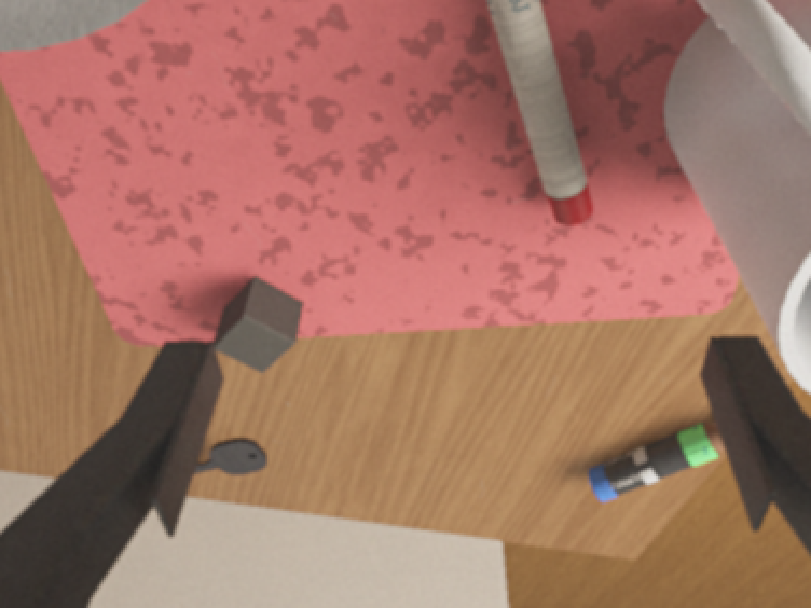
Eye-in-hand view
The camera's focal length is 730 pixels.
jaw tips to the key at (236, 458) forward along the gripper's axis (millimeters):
112
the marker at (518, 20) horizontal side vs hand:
right
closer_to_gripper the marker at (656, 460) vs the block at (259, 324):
block
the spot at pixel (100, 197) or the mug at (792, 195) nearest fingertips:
mug at (792, 195)
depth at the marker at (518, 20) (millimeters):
206
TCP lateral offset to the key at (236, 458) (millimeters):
104 to the left
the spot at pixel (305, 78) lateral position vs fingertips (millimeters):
49 to the left
